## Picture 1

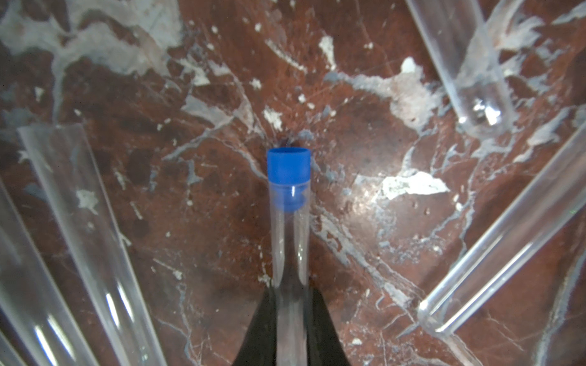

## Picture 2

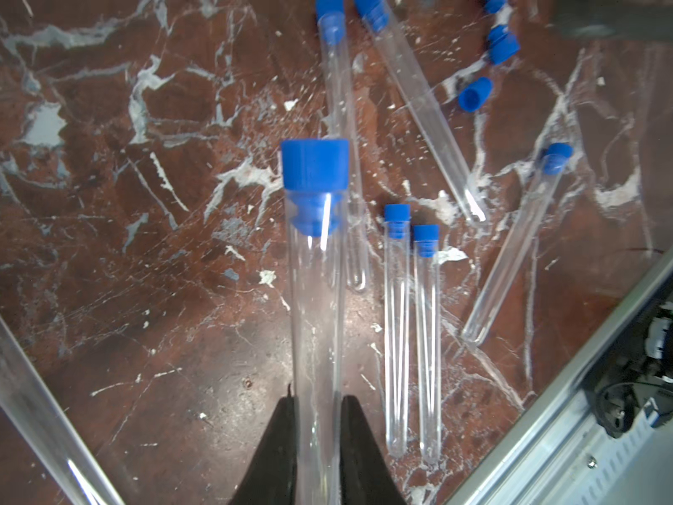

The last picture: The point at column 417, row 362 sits 0.207 metres from the camera.
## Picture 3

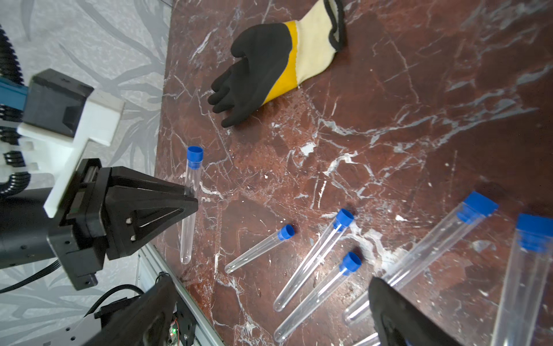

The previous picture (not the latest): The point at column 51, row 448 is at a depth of 0.132 metres.
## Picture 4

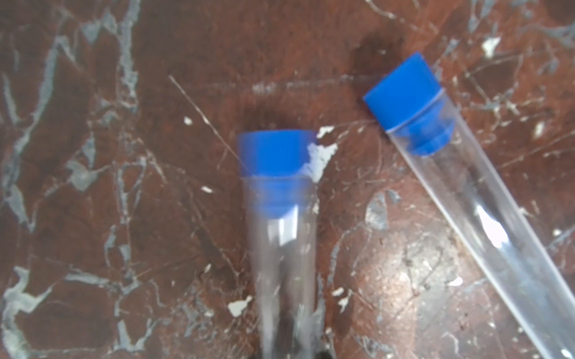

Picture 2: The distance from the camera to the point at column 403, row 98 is 0.190 metres.
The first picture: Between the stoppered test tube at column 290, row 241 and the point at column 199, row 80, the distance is 0.067 metres.
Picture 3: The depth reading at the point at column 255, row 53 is 0.288 metres.
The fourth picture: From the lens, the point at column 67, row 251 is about 0.091 metres away.
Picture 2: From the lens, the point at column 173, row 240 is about 0.146 metres away.
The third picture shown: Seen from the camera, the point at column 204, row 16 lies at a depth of 0.435 metres.
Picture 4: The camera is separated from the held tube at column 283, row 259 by 0.088 metres.
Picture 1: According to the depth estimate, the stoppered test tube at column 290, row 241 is 0.089 metres from the camera.
